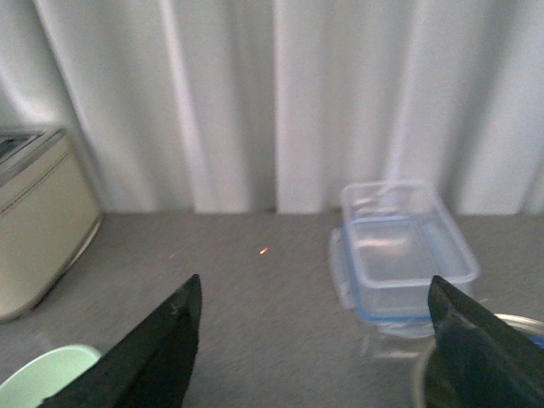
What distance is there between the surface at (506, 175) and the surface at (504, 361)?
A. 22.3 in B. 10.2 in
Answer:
A
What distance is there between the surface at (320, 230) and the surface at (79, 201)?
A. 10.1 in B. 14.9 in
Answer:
B
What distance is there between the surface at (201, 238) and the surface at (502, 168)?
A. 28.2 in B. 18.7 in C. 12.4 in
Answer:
B
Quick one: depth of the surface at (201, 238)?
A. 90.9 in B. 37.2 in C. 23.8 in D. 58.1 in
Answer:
C
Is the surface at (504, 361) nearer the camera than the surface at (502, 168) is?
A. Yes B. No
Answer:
A
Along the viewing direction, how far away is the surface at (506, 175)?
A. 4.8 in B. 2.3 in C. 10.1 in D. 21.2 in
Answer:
D
